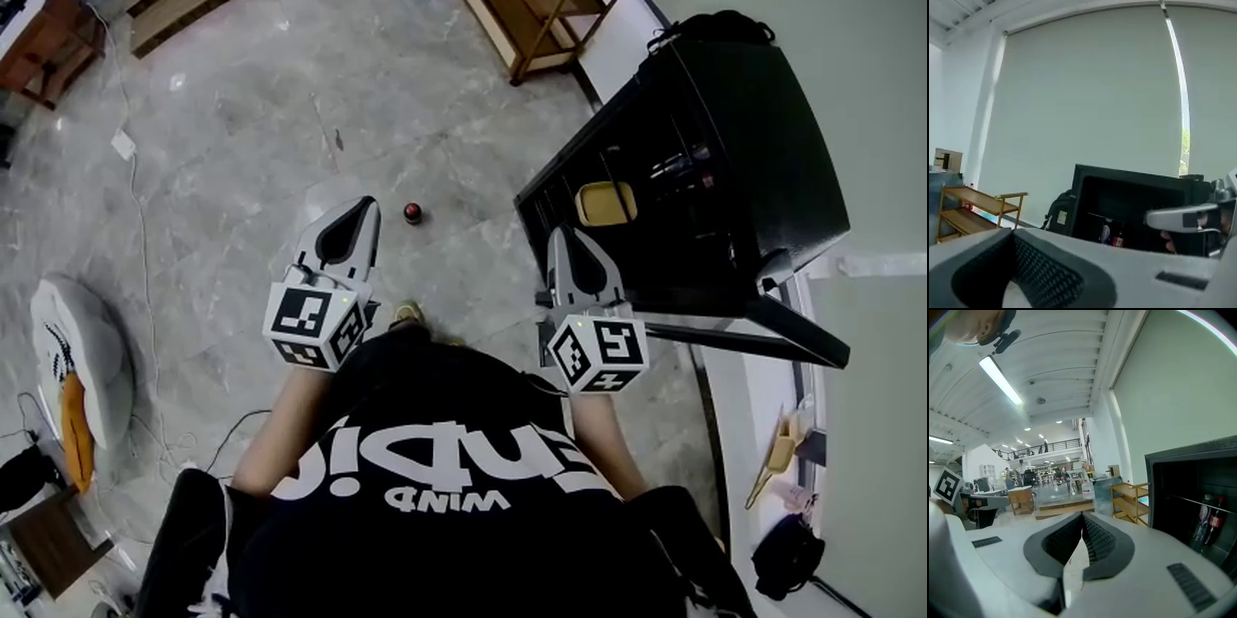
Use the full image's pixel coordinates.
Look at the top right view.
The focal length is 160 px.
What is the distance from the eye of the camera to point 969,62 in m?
1.434

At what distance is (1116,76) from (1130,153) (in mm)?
609

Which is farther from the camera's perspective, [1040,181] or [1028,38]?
[1028,38]

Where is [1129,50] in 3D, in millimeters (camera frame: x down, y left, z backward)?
(-835, -443, -1300)

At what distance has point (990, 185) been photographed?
140.5 centimetres

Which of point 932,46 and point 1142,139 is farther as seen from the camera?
point 932,46

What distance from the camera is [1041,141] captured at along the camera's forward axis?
53.39 inches

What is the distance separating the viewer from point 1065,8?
137.7cm

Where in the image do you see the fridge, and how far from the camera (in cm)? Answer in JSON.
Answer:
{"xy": [1131, 201], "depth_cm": 81.2}

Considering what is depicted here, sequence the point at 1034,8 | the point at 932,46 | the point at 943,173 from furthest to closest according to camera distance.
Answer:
the point at 932,46 > the point at 1034,8 > the point at 943,173

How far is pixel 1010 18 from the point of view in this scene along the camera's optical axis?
144.1 centimetres

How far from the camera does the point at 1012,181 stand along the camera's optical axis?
1.366 metres

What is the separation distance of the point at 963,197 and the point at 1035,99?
1072mm

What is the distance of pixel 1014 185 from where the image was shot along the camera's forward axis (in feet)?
4.457

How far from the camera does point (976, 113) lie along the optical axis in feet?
4.376

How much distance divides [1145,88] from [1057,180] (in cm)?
97.6

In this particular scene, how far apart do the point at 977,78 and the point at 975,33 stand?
82.1 centimetres

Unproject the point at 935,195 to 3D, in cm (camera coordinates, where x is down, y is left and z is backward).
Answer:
(37.5, 118.1, -93.9)
